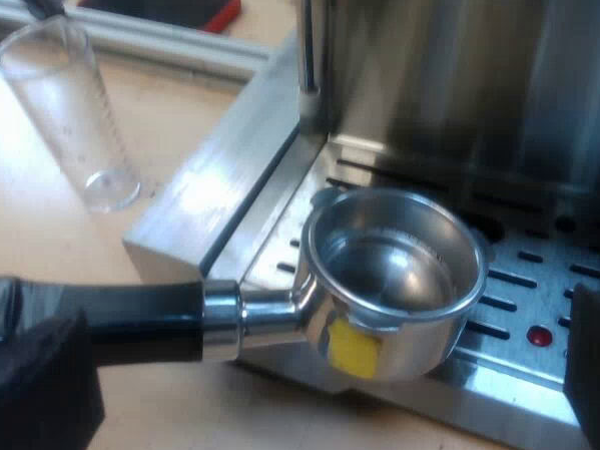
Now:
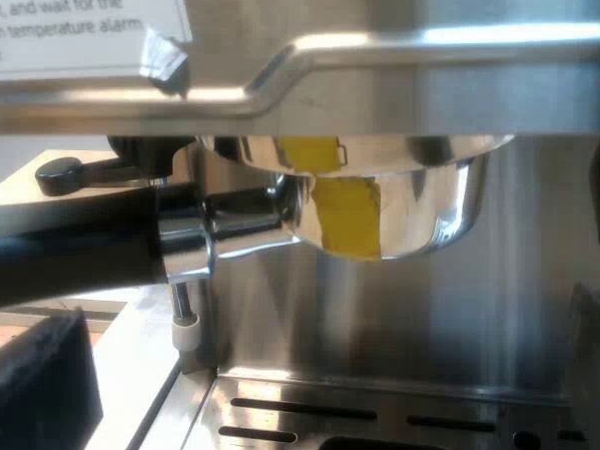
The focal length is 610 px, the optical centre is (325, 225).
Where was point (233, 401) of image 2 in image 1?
[338, 161]
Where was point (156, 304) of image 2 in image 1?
[283, 76]
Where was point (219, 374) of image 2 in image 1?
[329, 139]
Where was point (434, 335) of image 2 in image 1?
[509, 132]
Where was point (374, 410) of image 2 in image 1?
[446, 184]
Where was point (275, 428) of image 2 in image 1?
[368, 185]
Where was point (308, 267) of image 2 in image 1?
[414, 60]
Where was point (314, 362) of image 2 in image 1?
[406, 141]
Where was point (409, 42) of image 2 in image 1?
out of view
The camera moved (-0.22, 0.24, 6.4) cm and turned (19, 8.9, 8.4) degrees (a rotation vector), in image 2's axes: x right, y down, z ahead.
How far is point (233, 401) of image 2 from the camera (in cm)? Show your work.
Same point in image 1: (338, 161)
Lens distortion: small
Without the rotation = (338, 161) rotated by (-19, -8.9, -8.4) degrees = (247, 372)
Shift in y = 372 - 401 = -29 px
Pixels from centre = 372 - 225 = 147 px
Depth = (focal length · move down - pixels from centre · move ahead) / shift = (610 · 0.24 - 147 · 6.4) / (-29) = (146.4 - 940.8) / (-29) = -794.4 / (-29) = 27.4 cm
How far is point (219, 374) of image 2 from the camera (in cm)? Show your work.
Same point in image 1: (329, 139)
Lens distortion: small
Without the rotation = (329, 139) rotated by (-19, -8.9, -8.4) degrees = (235, 351)
Shift in y = 351 - 374 = -23 px
Pixels from centre = 351 - 225 = 126 px
Depth = (focal length · move down - pixels from centre · move ahead) / shift = (610 · 0.24 - 126 · 6.4) / (-23) = (146.4 - 806.4) / (-23) = -660 / (-23) = 28.7 cm
